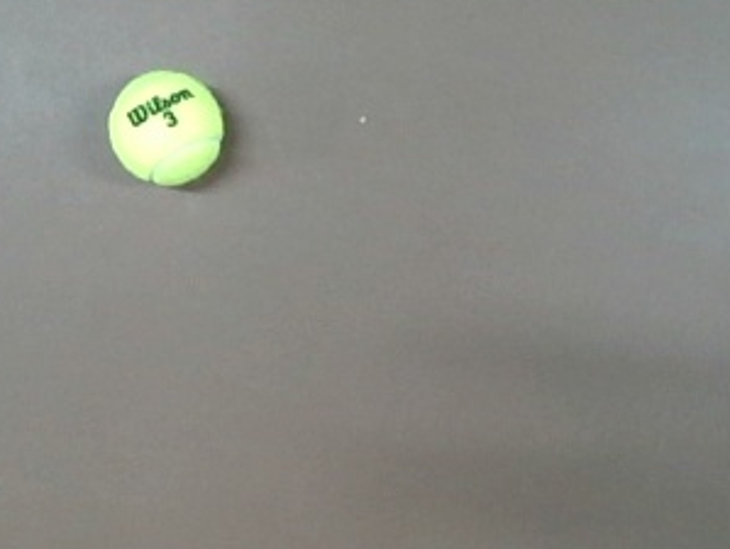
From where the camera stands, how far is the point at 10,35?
0.602 m

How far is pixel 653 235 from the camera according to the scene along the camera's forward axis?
64.2 cm

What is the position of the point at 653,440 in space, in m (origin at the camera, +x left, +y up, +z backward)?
(-0.194, -0.113, -0.654)

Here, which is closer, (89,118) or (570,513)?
(89,118)

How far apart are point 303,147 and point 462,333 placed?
162 mm

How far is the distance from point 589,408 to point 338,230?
0.208 m

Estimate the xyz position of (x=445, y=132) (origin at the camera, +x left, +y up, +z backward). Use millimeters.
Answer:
(-51, 91, -627)

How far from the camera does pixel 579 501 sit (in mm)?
655

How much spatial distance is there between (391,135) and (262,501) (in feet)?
0.857

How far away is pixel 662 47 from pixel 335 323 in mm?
275

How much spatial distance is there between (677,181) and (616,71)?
8.2 cm

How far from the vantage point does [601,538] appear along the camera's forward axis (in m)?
0.658

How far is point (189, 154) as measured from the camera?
0.570 m

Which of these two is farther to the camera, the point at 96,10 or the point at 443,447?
the point at 443,447

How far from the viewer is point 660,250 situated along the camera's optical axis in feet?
2.111

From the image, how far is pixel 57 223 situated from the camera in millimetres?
614

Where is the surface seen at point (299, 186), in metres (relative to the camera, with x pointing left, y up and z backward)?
(0.044, 0.057, -0.624)

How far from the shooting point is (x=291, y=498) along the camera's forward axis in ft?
2.104

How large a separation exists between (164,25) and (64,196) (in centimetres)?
12.9

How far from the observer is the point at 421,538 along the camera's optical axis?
0.650 metres
